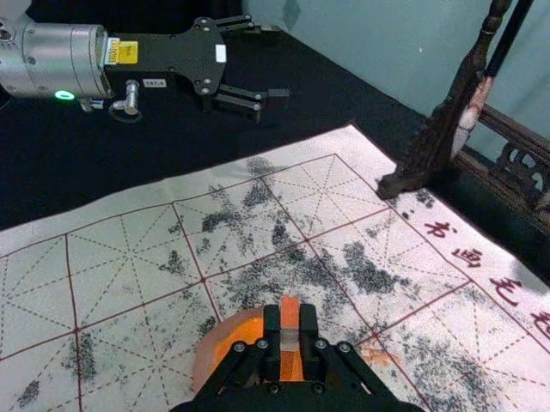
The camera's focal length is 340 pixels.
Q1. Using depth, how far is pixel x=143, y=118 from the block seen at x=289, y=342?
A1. The distance is about 39.4 centimetres.

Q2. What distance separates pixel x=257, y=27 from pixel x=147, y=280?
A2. About 24.0 centimetres, straight-line.

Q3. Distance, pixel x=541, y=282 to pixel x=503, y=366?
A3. Around 9.1 centimetres.

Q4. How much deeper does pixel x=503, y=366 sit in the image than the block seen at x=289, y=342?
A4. 7.2 centimetres behind.

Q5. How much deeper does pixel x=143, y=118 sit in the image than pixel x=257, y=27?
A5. That's about 15.4 centimetres.

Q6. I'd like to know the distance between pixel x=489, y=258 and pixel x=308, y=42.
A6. Roughly 52.0 centimetres.

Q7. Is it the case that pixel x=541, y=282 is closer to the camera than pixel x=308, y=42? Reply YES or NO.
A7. YES

